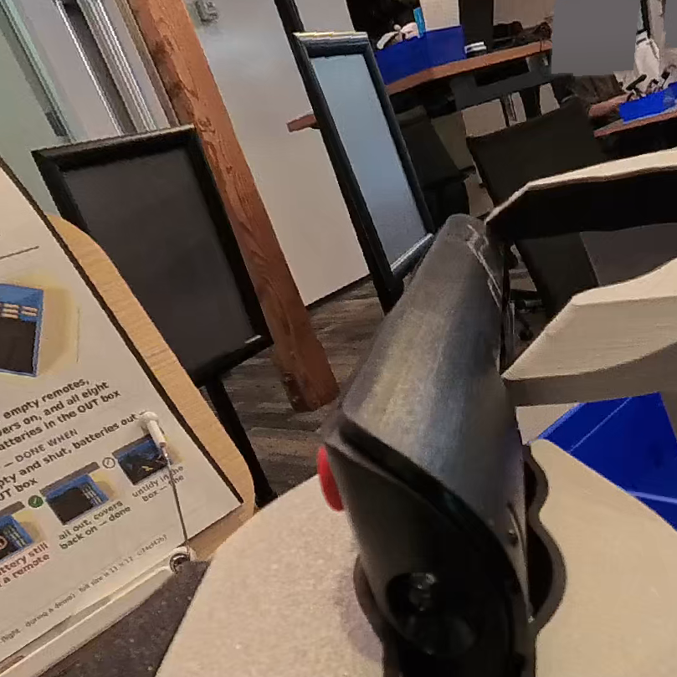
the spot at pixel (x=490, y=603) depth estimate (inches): 2.6
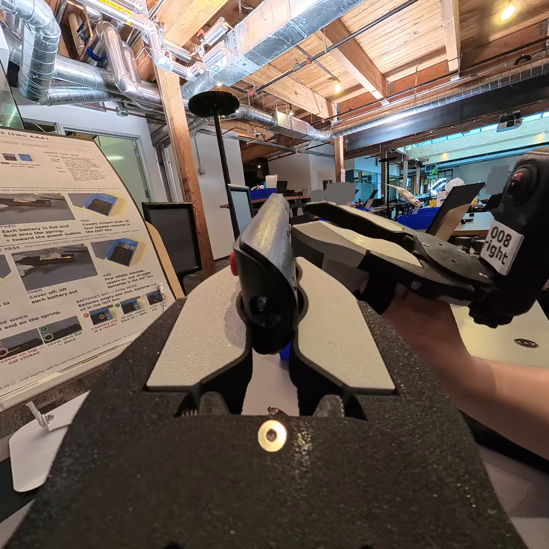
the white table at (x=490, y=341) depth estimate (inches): 19.7
